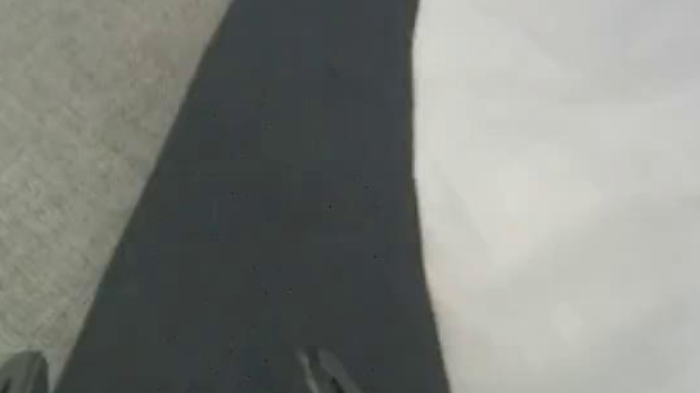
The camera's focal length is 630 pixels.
Q1. Estimate how far from the lens pixel (474,93) is. Use inches. Reply in plain English.
A1. It's about 5.9 inches away.

Q2. For pixel (89,221) and pixel (344,62), whose distance to the camera is larger? Reply in plain English.
A2. Pixel (344,62) is the farther one.

Q3. For this image, determine the depth of pixel (296,123). Use inches. Reply in plain English.
A3. Maybe 5.2 inches.

Q4. What's the distance to pixel (438,3) from the camera position, in inches? Reply in plain English.
A4. Pixel (438,3) sits about 6.2 inches away.

